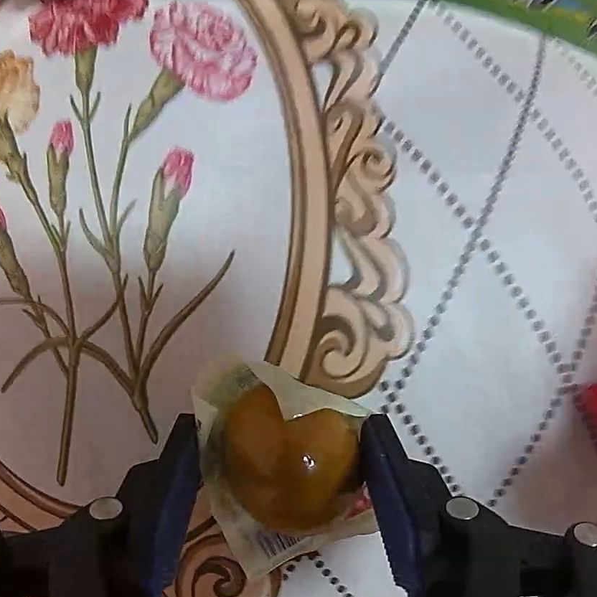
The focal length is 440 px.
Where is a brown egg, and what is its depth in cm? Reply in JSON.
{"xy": [290, 473], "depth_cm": 10.3}
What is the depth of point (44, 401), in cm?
13.3
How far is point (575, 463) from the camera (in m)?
0.15
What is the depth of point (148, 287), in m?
0.14
